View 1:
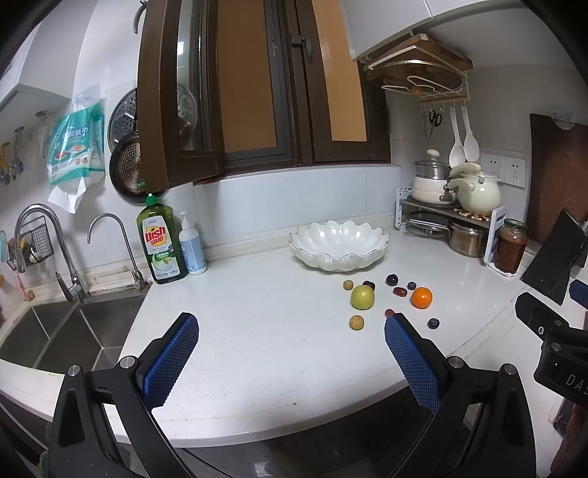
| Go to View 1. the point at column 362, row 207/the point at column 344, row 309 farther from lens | The point at column 362, row 207 |
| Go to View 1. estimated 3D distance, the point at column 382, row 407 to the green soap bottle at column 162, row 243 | 62.1 cm |
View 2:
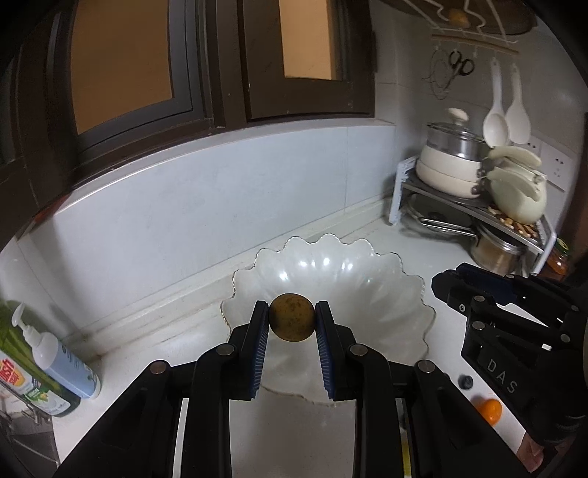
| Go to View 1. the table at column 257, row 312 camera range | 44.6 cm |
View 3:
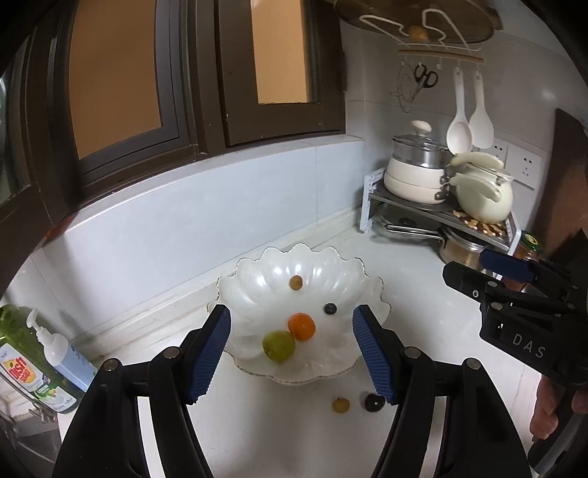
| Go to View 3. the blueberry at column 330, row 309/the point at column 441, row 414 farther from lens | The blueberry at column 330, row 309 |
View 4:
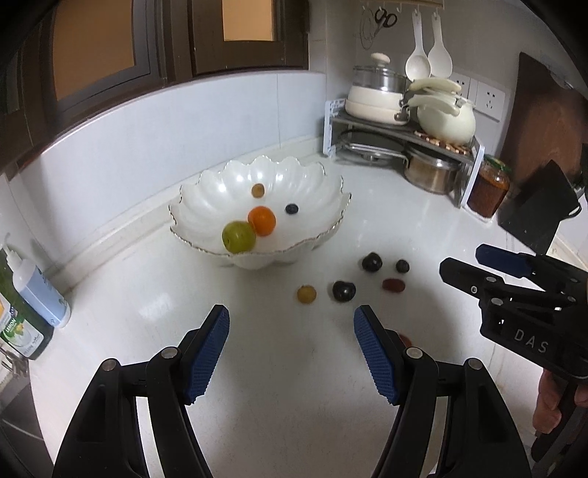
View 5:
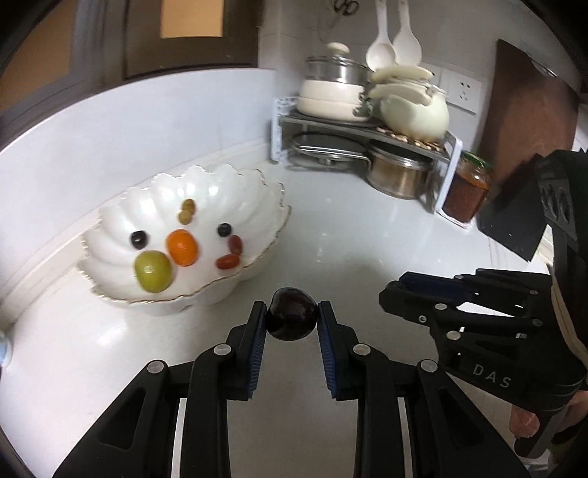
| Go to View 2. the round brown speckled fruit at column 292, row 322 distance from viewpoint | 10.8 cm |
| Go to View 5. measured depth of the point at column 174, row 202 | 33.9 cm |
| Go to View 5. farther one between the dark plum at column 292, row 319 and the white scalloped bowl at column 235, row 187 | The white scalloped bowl |
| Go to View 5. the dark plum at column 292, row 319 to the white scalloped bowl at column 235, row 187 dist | 28.5 cm |
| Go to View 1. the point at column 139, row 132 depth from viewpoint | 31.7 cm |
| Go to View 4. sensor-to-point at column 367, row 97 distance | 42.4 cm |
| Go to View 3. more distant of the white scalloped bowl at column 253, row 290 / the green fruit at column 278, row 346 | The white scalloped bowl |
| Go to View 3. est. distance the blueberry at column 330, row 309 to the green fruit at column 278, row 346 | 12.4 cm |
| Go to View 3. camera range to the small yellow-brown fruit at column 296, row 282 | 42.9 cm |
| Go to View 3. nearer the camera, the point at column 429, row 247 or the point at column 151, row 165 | The point at column 151, row 165 |
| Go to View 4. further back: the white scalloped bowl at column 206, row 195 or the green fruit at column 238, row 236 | The white scalloped bowl |
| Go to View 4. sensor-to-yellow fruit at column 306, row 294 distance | 26.7 cm |
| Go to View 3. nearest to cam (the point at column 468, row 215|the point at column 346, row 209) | The point at column 468, row 215 |
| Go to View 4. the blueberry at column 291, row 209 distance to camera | 38.6 cm |
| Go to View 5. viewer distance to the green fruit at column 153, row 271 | 20.7 cm |
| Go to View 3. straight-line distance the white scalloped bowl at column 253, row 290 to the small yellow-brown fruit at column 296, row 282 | 8.3 cm |
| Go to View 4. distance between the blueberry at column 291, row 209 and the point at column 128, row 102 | 36.1 cm |
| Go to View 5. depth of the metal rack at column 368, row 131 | 38.3 cm |
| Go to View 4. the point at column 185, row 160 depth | 38.2 cm |
